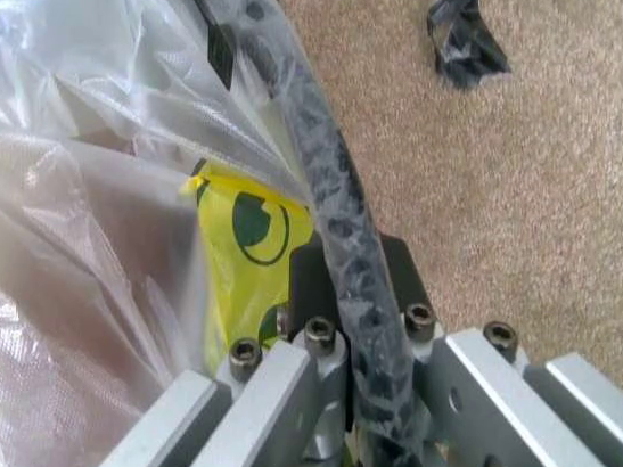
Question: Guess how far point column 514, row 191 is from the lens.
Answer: Looks like 302 mm.

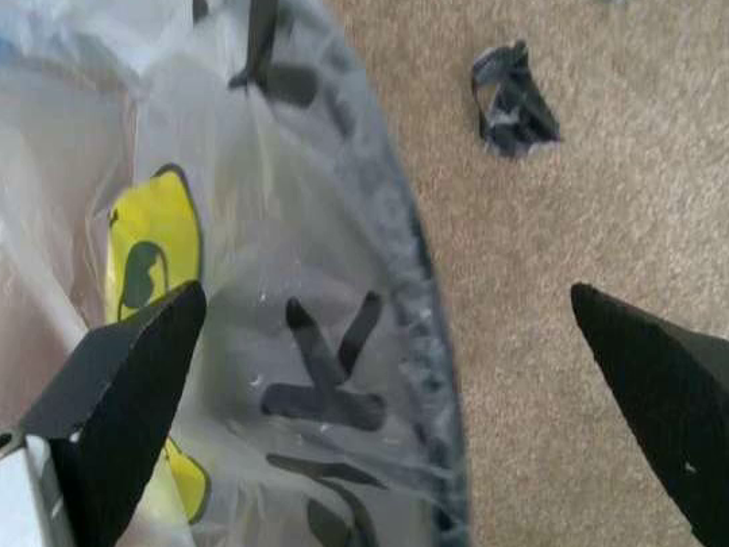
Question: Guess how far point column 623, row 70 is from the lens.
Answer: Looks like 327 mm.

